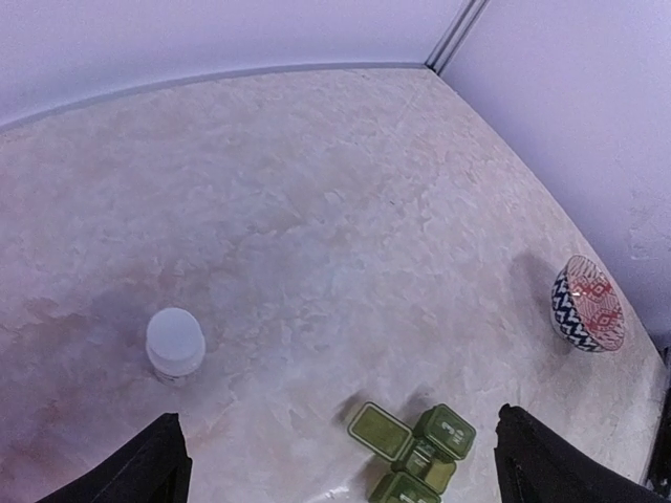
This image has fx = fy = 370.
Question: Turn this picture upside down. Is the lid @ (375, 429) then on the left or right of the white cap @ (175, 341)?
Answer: left

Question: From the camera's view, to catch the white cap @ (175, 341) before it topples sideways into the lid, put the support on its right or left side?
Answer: right

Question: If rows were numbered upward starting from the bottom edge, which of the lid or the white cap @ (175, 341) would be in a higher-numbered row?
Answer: the white cap

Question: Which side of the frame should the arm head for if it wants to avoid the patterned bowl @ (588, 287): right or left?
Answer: left

